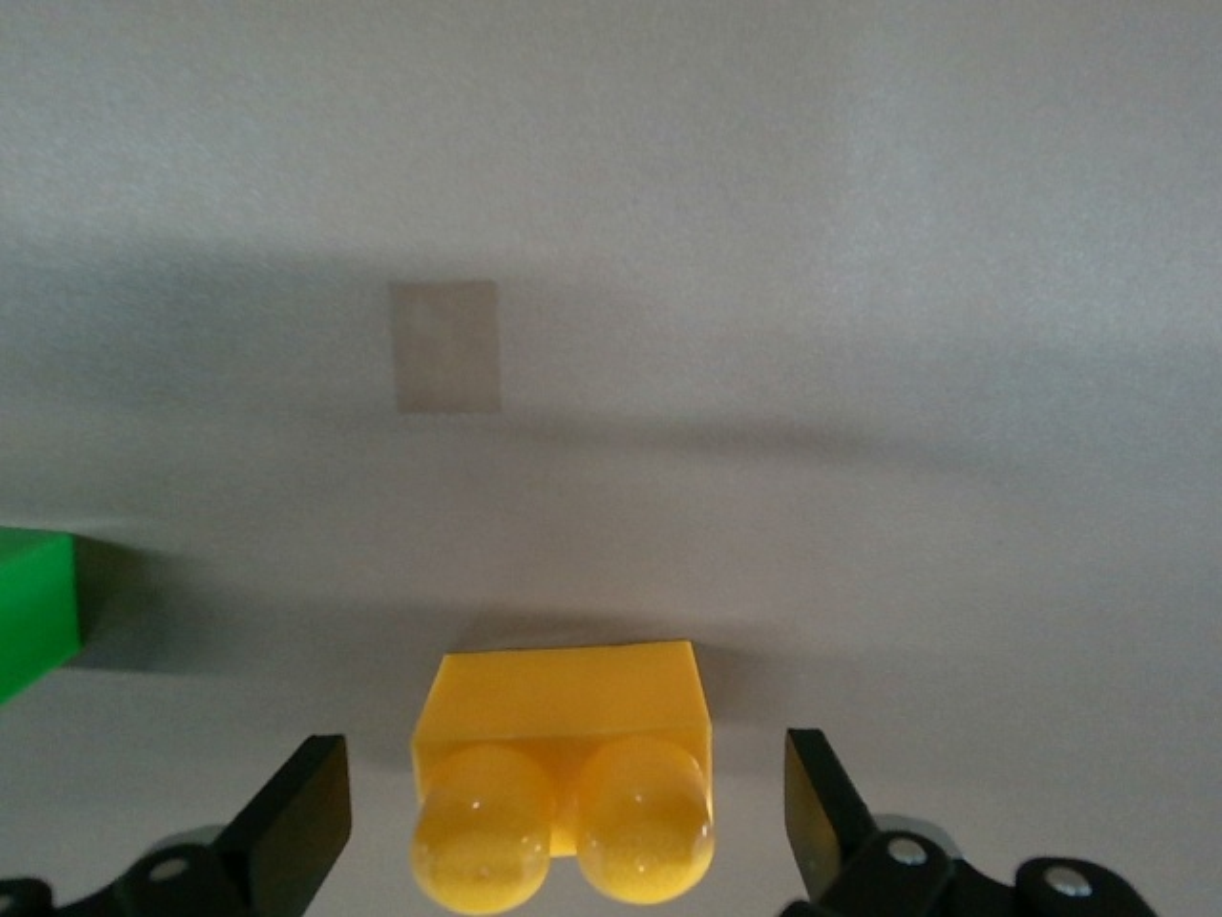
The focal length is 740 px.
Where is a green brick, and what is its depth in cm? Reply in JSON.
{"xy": [41, 631], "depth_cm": 16.5}
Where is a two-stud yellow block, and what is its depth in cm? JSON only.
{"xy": [548, 753], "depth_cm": 15.6}
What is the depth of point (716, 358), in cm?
17.0
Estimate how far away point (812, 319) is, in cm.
16.9
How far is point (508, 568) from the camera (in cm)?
18.0
